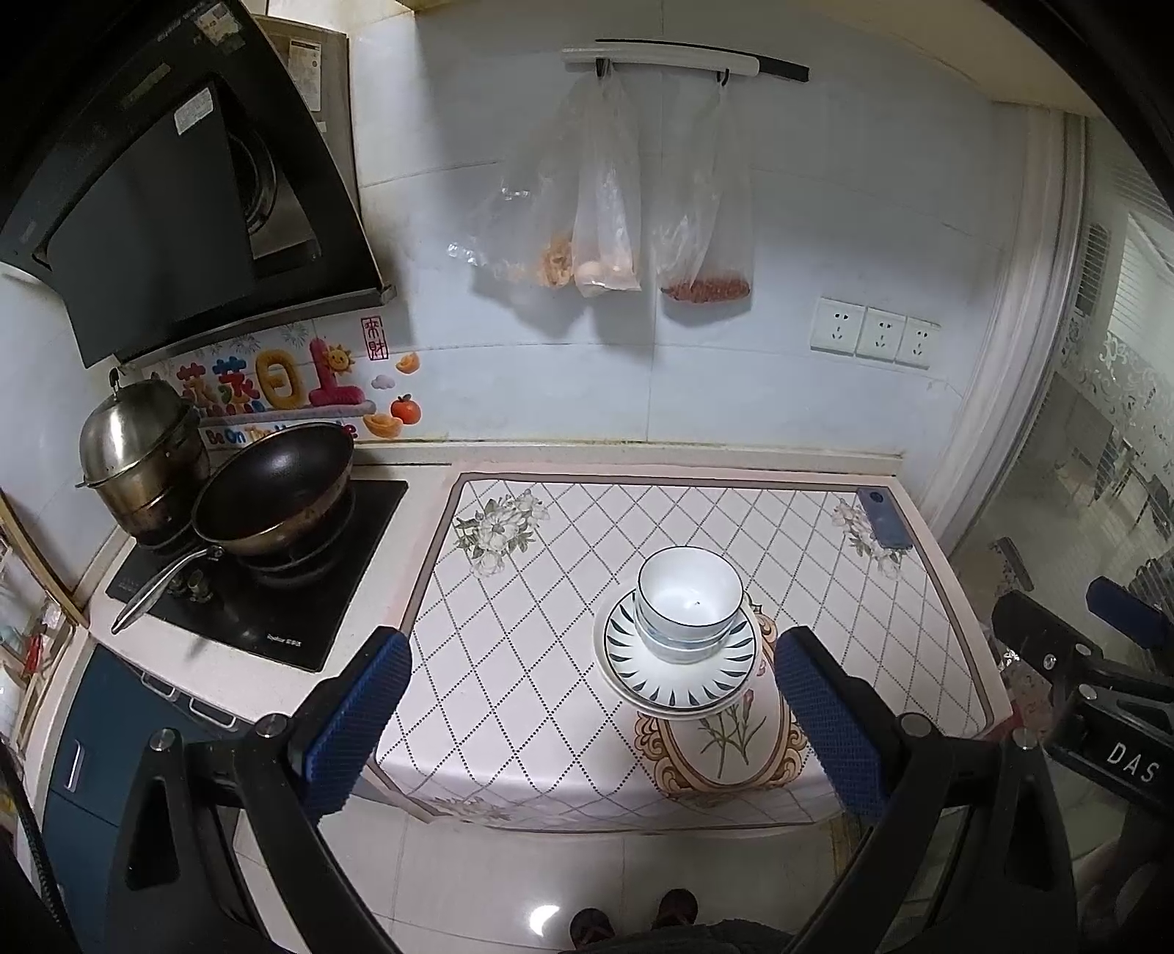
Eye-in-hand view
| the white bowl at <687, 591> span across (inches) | 4.5 |
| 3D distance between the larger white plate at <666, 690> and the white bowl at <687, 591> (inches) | 4.7 |
